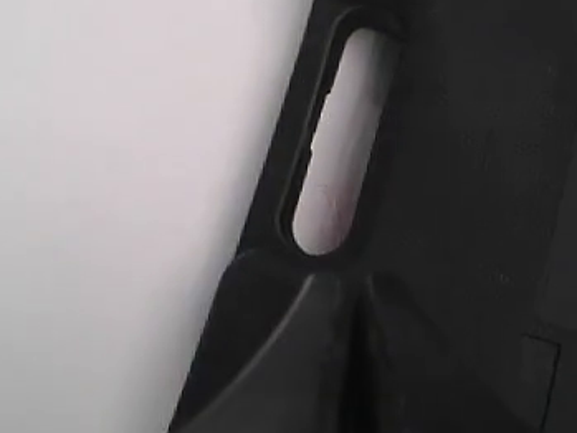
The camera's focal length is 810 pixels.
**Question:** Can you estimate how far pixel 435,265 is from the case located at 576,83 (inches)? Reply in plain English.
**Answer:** Approximately 3.0in.

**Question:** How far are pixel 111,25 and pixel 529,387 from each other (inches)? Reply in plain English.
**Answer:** The distance is about 9.2in.

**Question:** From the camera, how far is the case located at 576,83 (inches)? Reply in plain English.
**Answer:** It's 10.4in away.

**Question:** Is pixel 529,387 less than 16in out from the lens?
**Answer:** yep

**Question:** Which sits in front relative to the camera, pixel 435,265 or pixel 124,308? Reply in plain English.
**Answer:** Pixel 435,265, by the look of it.

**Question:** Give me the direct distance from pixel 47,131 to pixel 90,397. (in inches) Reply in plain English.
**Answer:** It's about 4.5in.

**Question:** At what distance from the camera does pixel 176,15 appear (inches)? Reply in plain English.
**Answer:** 14.1in from the camera.

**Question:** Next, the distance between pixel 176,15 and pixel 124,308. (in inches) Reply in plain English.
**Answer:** They're about 5.0in apart.

